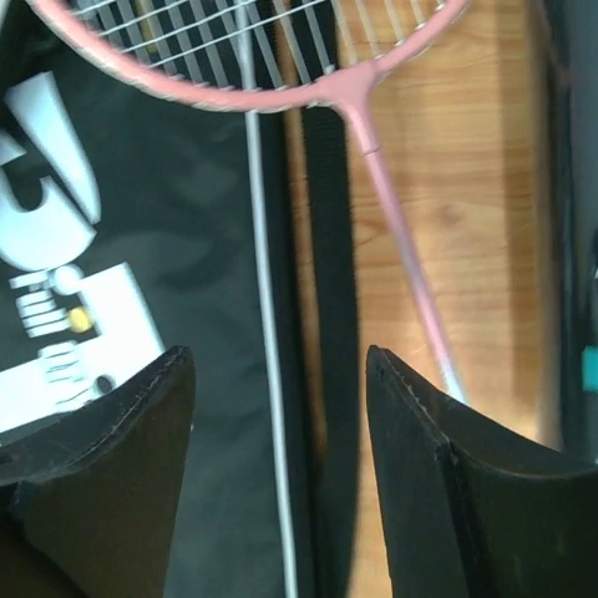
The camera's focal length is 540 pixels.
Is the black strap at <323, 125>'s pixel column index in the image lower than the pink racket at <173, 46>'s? no
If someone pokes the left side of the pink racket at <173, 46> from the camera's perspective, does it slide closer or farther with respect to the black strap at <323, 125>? closer
